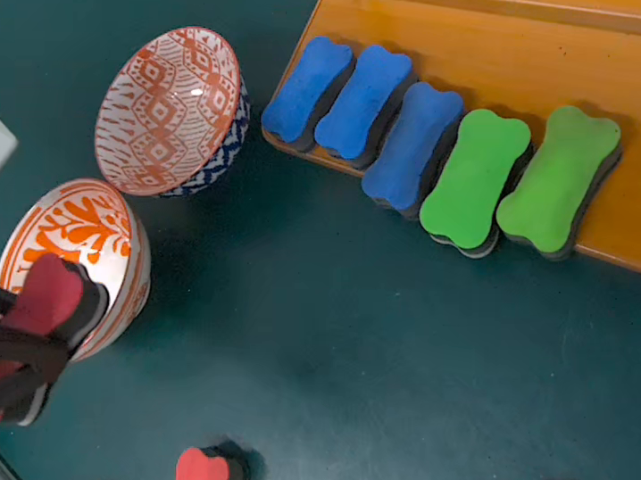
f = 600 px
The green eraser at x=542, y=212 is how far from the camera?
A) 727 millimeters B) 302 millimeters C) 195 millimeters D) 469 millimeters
B
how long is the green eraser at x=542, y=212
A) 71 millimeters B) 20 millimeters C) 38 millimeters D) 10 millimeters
A
